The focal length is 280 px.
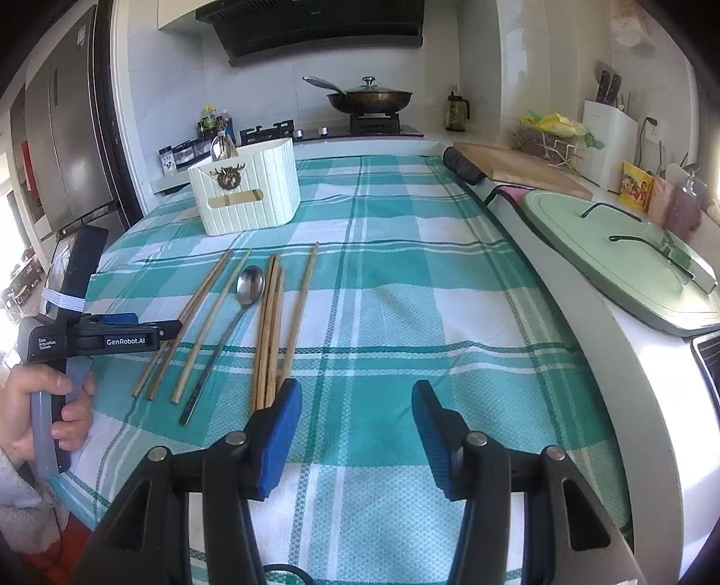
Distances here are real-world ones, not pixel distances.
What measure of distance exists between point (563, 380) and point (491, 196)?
0.950 feet

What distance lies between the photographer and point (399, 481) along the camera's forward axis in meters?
0.14

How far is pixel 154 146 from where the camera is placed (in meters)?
0.72

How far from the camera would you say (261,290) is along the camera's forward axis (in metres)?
0.27

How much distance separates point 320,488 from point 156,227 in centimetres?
64.5

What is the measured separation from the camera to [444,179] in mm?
540

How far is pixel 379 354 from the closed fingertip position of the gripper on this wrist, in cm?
9.1

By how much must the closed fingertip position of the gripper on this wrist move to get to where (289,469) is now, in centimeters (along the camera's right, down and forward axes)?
(-4.2, 6.3, 2.1)

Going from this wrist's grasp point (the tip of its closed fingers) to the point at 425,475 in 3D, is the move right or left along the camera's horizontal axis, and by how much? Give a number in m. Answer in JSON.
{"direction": "right", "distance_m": 0.041}

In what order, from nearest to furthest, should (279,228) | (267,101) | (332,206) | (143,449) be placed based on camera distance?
(143,449) < (279,228) < (332,206) < (267,101)

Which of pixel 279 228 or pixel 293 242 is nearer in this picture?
pixel 293 242

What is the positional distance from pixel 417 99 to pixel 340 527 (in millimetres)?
1460

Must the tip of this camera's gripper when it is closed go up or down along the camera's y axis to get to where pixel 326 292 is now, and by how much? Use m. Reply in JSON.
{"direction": "up", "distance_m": 0.056}

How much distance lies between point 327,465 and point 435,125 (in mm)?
1419

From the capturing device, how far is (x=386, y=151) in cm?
70.8

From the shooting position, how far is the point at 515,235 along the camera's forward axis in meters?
0.31

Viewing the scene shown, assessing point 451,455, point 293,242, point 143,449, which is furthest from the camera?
point 293,242

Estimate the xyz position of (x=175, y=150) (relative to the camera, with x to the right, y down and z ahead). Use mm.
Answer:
(-708, -633, 777)

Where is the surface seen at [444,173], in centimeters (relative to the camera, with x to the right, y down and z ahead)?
(21.4, -32.8, 57.8)

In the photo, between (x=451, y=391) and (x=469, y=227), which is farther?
(x=469, y=227)

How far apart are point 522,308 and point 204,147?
4.302 ft

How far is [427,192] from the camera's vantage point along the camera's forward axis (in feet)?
1.59

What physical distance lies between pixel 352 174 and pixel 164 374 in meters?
0.56

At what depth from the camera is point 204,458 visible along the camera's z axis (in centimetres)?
6.5

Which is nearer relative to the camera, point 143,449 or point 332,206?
point 143,449

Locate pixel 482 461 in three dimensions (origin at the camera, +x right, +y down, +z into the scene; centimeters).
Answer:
(3.6, 4.3, 6.5)

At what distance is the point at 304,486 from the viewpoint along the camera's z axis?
14.1cm
